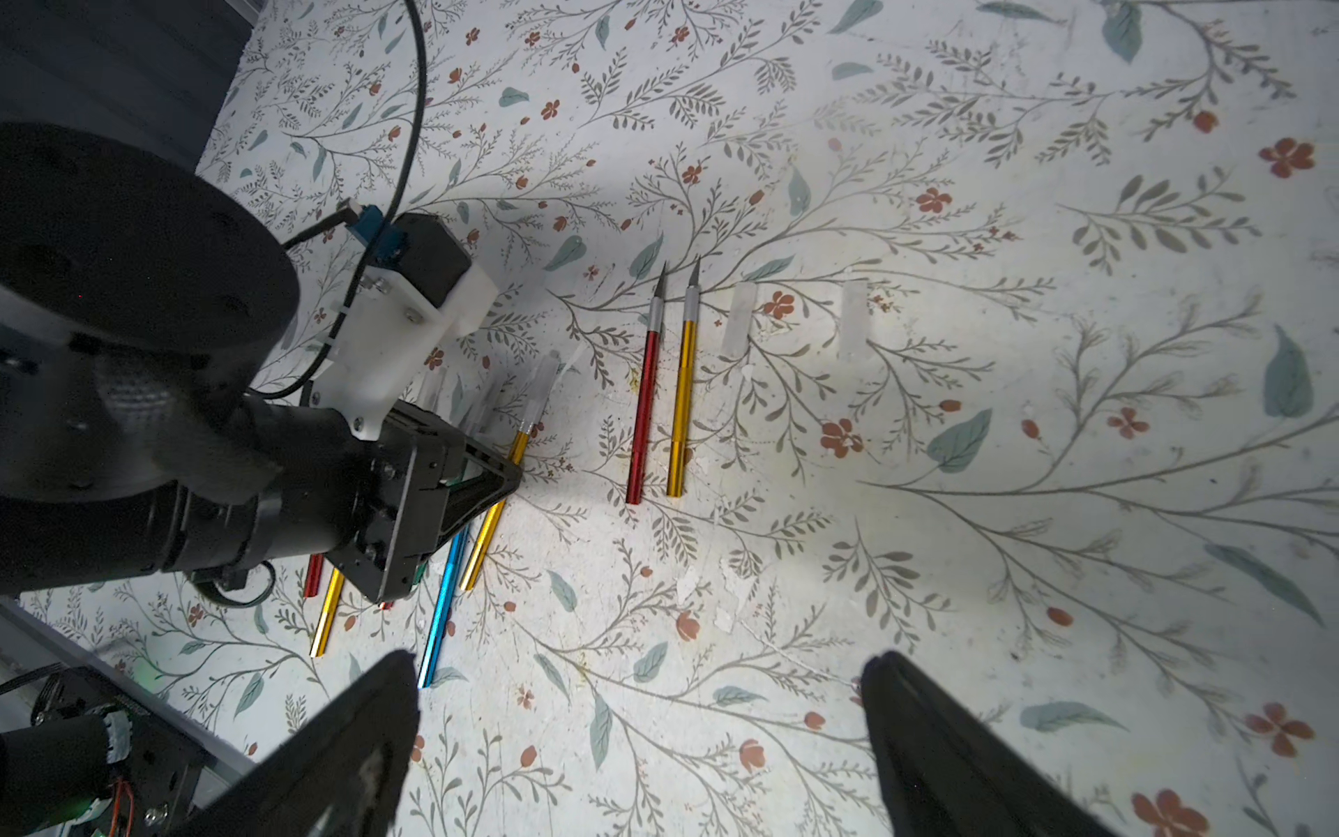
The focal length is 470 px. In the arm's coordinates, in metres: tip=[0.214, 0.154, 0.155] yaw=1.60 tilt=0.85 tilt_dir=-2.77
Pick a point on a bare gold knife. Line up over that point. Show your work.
Bare gold knife: pixel (682, 406)
Spot straight below the gripper: (758, 622)
Offset right in the image ≈ -0.033 m
Offset up in the image ≈ 0.102 m
Image right, in the arm's axes = (cos(yaw), sin(yaw)) = (cos(1.60), sin(1.60)) = (-0.029, 1.000)
Image up, in the arm's axes = (-sin(yaw), cos(yaw)) = (-1.000, -0.029)
Move = offset right · image right + offset up · image up = -0.033 · (-0.029, 1.000) + 0.102 · (-1.000, -0.029) = (-0.101, -0.036) m
Goal = tip + move = (0.214, 0.154) + (-0.101, -0.036) = (0.113, 0.118) m
Distance to move = √((-0.101)² + (-0.036)²) = 0.107 m
Lined up before moving (within 0.02 m)? 0.107 ≥ 0.02, so no
